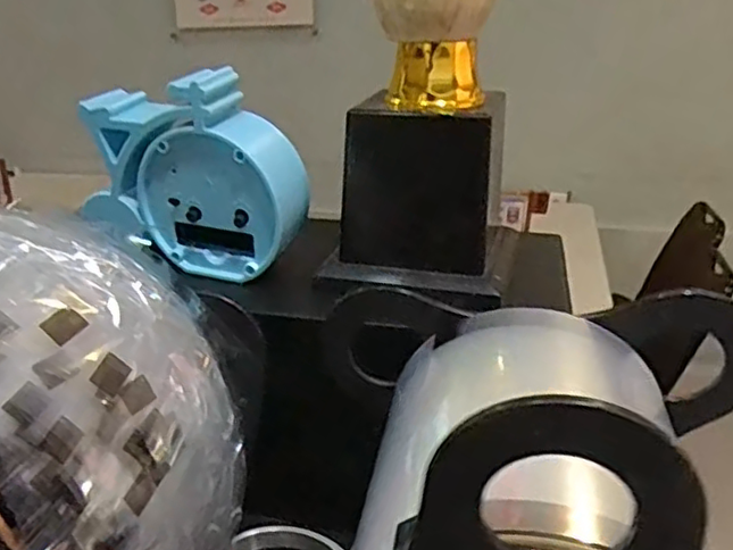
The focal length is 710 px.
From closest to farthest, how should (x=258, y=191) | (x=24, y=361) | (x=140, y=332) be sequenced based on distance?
(x=24, y=361) < (x=140, y=332) < (x=258, y=191)

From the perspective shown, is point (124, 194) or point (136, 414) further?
point (124, 194)

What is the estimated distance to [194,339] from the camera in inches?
10.17

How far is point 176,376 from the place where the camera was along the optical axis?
0.248 m

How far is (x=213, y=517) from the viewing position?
0.261 metres

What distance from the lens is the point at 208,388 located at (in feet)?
0.848

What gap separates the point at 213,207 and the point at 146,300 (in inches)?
5.37

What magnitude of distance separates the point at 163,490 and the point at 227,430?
0.037m

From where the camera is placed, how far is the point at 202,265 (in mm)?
396

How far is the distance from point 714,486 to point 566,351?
2.402 meters

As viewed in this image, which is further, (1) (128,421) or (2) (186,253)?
(2) (186,253)

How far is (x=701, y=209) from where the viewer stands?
2.646 m

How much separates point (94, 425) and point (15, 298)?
4.9cm

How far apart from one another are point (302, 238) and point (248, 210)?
0.043 metres

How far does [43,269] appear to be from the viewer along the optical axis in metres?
0.232

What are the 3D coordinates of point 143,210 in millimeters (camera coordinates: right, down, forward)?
(-125, -36, 389)

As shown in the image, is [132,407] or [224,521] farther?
[224,521]

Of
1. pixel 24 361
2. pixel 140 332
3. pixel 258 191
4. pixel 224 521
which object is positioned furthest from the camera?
pixel 258 191

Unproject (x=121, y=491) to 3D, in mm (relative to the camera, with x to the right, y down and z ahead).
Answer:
(-80, 70, 221)

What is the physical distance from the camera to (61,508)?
0.671 ft

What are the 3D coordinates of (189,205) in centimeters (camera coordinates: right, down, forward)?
(-9.7, -3.8, 38.2)

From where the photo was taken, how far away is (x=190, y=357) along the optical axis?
25.5cm

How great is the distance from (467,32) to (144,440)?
240mm
